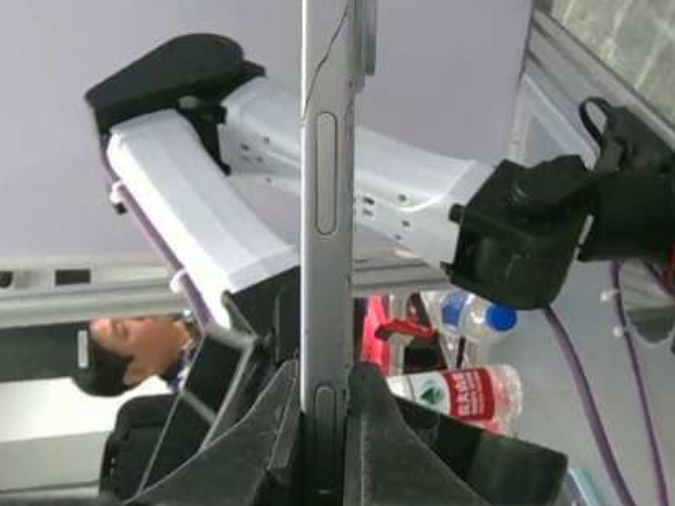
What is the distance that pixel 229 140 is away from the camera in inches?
20.27

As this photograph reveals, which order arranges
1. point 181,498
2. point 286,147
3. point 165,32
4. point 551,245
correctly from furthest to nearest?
point 165,32 > point 286,147 > point 551,245 > point 181,498

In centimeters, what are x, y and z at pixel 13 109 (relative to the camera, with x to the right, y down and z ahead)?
(-31.8, -14.1, 71.4)

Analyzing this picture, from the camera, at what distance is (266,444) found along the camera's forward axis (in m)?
0.094

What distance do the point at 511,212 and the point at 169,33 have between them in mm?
402

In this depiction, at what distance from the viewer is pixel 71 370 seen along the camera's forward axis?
0.976 m

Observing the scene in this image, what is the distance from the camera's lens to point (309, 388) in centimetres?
11.0

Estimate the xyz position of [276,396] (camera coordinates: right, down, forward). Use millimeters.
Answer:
(-10, 23, 115)

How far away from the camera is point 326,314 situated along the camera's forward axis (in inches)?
4.35

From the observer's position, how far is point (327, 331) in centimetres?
11.1

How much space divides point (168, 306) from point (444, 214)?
436mm

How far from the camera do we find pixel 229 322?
1.244 feet

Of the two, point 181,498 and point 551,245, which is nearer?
point 181,498

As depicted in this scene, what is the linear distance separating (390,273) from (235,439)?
0.730 m

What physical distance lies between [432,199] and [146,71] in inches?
8.65

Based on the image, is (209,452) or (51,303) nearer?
(209,452)

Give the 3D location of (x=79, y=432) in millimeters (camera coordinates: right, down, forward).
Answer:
(-1233, 863, 3411)

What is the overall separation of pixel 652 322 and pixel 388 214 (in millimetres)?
213

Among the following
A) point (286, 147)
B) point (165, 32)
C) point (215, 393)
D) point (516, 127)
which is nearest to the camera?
point (215, 393)

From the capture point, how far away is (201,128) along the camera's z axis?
1.664ft

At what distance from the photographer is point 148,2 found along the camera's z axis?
65.7 cm

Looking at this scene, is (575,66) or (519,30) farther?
(519,30)

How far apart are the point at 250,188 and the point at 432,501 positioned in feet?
2.251
